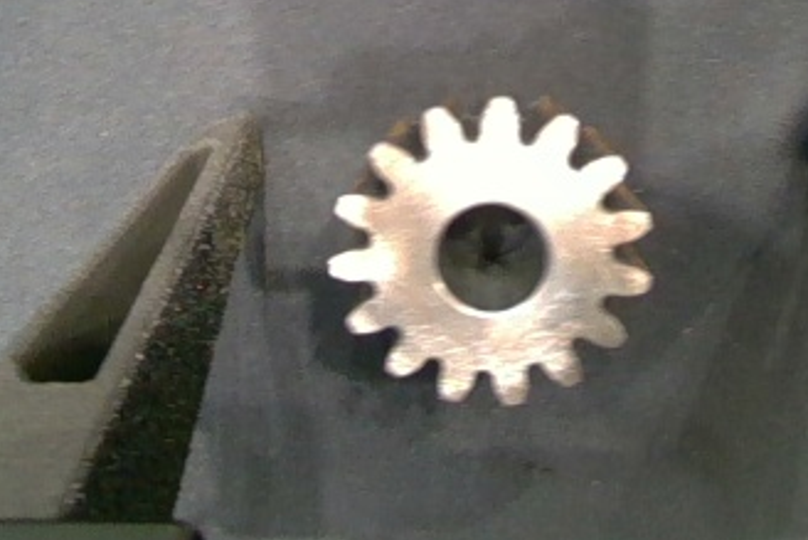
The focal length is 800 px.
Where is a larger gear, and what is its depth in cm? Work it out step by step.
Location: (488, 173)
Edge pixels: (491, 102), (491, 378)
Size in the image = 378 − 102 = 276 px
Physical size ≈ 3.7 cm
Distance from the camera = focal length × physical size ÷ size in the image = 800 × 3.7 ÷ 276 = 10.7 cm
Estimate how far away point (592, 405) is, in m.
0.14
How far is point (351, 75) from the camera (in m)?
0.12
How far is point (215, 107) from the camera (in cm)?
12.6
